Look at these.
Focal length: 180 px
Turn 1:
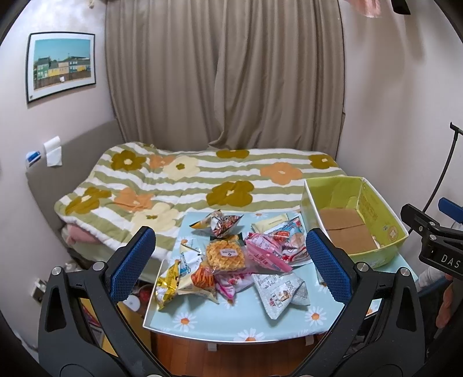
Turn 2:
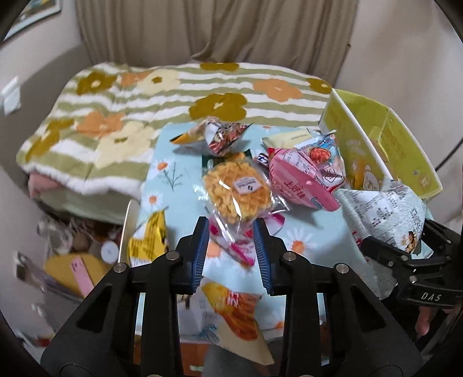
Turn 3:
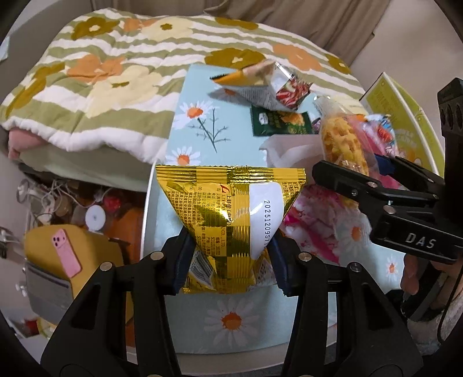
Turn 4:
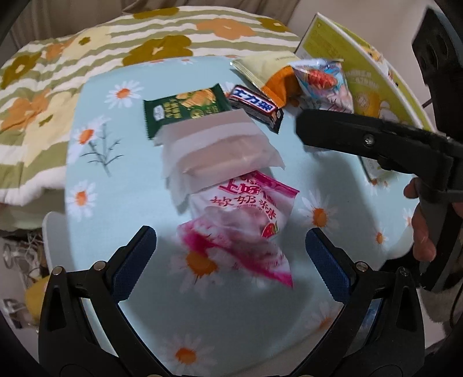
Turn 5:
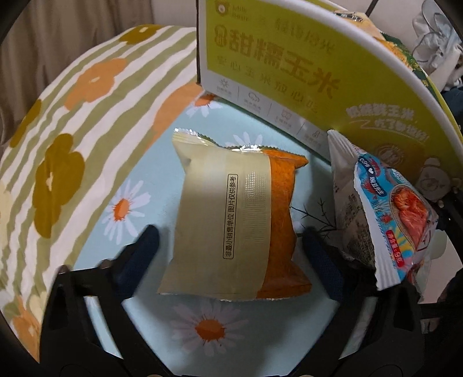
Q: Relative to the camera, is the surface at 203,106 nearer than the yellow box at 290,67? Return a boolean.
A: False
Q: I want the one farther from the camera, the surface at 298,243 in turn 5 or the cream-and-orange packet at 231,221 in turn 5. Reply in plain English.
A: The surface at 298,243 in turn 5, I'd say.
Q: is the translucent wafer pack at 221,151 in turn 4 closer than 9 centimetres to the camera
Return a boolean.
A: False
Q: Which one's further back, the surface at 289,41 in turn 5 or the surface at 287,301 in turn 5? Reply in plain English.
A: The surface at 287,301 in turn 5 is the more distant one.
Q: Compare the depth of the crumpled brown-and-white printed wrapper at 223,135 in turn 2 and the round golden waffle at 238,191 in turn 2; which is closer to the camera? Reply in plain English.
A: The round golden waffle is closer to the camera.
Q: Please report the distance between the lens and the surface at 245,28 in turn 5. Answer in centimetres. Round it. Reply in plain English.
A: It's about 9 centimetres away.
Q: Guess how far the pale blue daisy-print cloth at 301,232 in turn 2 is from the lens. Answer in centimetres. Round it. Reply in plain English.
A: Roughly 27 centimetres.
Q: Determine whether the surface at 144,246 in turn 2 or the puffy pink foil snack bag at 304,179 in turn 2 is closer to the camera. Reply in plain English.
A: The surface at 144,246 in turn 2 is in front.
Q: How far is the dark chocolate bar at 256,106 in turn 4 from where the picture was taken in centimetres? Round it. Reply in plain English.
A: Its depth is about 20 centimetres.
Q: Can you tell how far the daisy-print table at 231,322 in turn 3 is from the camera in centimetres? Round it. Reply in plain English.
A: Estimated at 13 centimetres.
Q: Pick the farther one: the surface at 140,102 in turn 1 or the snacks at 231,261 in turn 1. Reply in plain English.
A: Probably the surface at 140,102 in turn 1.
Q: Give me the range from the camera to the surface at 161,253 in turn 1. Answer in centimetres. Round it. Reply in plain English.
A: About 64 centimetres from the camera.
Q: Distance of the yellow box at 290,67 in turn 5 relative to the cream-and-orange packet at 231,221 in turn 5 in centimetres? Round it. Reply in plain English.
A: 11 centimetres
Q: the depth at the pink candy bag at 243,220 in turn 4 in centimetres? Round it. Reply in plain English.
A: Roughly 12 centimetres from the viewpoint.
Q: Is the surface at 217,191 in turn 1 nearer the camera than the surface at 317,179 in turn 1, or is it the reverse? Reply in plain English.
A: Pretty sure it's the surface at 317,179 in turn 1.
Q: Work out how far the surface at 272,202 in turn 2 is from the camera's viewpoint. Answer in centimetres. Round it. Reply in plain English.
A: Estimated at 24 centimetres.
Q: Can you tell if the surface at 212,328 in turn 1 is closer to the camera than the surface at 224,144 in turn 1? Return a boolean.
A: True
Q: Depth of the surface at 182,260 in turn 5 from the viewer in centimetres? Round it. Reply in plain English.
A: About 9 centimetres from the camera.
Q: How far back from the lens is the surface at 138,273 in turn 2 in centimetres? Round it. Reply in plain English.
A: Somewhere near 6 centimetres.
